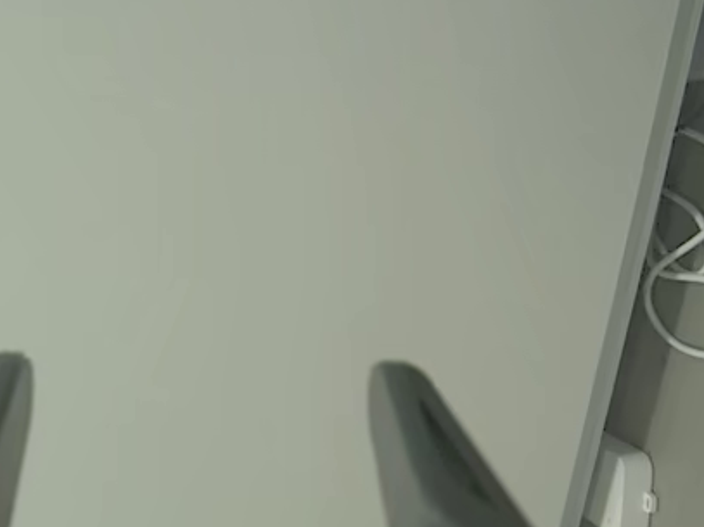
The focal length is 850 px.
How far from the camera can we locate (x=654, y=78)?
74.8 cm

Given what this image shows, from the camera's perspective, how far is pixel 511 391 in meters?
0.842

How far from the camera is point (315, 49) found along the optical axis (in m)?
0.674

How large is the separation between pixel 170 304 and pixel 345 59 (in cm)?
25.0

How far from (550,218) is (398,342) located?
0.169m

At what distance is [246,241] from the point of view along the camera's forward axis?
28.44 inches

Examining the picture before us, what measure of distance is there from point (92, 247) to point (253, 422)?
23.0 centimetres

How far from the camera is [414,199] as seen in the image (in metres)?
0.741

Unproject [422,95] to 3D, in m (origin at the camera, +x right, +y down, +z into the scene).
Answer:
(0.053, -0.132, 0.708)

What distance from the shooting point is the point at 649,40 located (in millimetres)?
734

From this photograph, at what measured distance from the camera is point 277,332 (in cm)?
76.2

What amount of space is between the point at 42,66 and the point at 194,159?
0.137m

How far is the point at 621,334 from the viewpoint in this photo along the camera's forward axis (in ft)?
2.755

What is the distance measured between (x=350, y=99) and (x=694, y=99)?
0.336m

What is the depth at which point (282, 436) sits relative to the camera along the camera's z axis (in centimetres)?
80.8

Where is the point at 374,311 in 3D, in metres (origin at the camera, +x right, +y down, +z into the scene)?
(0.017, 0.044, 0.775)

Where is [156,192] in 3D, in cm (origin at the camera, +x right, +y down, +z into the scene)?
(-16.1, -5.8, 68.8)

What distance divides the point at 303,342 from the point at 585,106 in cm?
30.6
